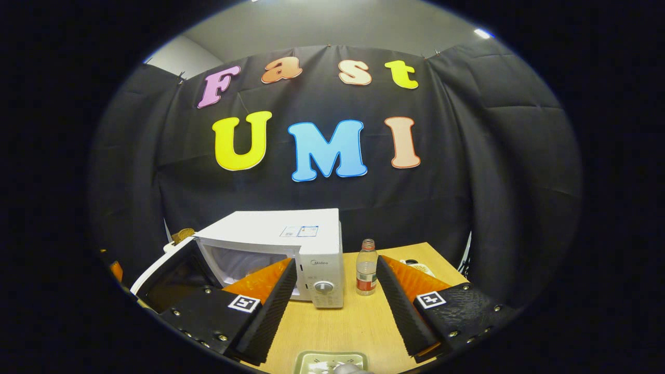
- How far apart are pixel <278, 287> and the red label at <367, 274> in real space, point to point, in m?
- 0.343 metres
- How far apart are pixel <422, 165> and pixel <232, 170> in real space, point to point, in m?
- 0.937 metres
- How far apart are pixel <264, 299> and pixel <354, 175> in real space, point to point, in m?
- 0.700 metres
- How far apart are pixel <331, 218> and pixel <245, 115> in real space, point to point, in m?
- 0.692 metres
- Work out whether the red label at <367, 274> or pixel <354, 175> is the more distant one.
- Pixel <354, 175>
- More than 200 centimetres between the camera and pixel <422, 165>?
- Nope
